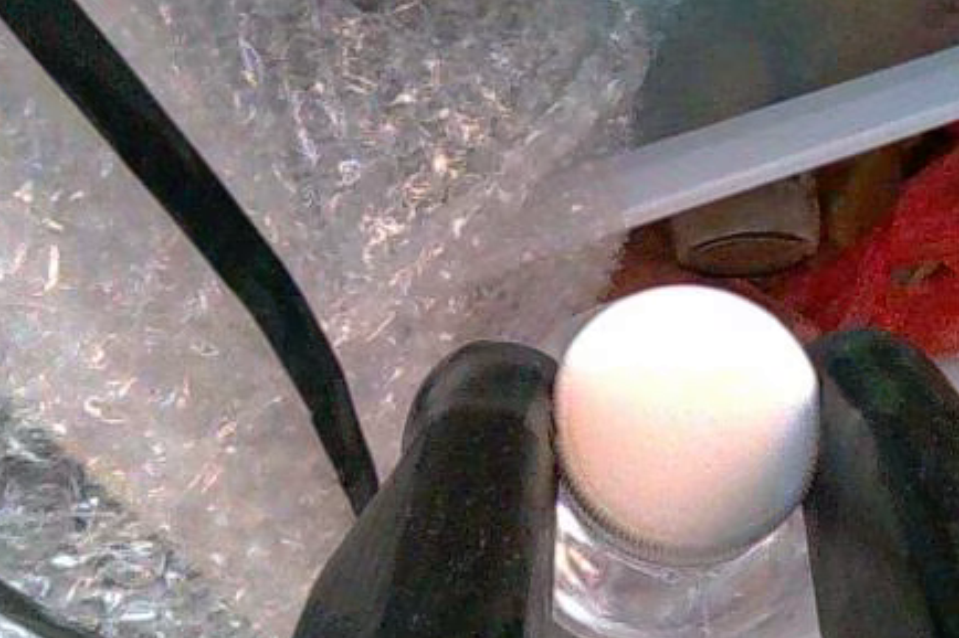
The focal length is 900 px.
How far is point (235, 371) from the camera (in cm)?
16.8
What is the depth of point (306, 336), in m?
0.17
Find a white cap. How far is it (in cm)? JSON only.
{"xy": [683, 391], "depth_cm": 9.2}
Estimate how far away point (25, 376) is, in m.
0.14
